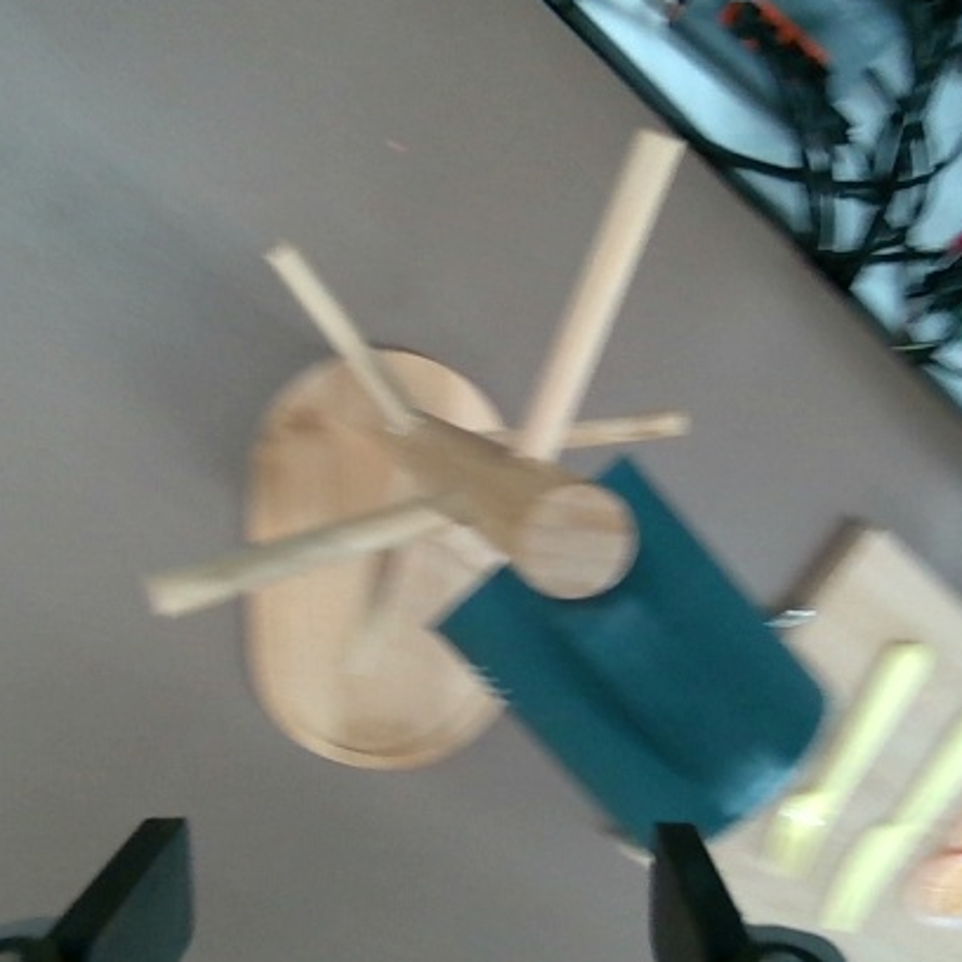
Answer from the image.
Along the gripper's pointing direction, the tree at pixel (569,538) lies ahead of the fingertips by 27 millimetres.
Along the gripper's pointing direction, the cup at pixel (661,673) lies ahead of the fingertips by 48 millimetres.
To line up on the cup at pixel (661,673), the camera view shows the gripper should go up.
Horizontally, the tree at pixel (569,538) is offset from the gripper to the right.
The TCP must translate sideways to align with the cup at pixel (661,673), by 53 millimetres to the right.
In the camera picture, the jaws need to travel toward the tree at pixel (569,538) by going up.
